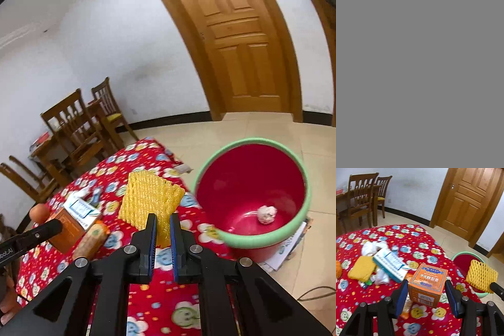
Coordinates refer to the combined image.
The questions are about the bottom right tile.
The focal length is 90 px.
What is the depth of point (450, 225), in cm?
171.5
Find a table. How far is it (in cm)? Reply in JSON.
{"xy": [356, 300], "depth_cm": 14.2}
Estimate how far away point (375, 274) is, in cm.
19.0
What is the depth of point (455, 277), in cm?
27.0
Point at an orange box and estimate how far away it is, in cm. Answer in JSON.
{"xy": [427, 284], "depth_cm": 10.8}
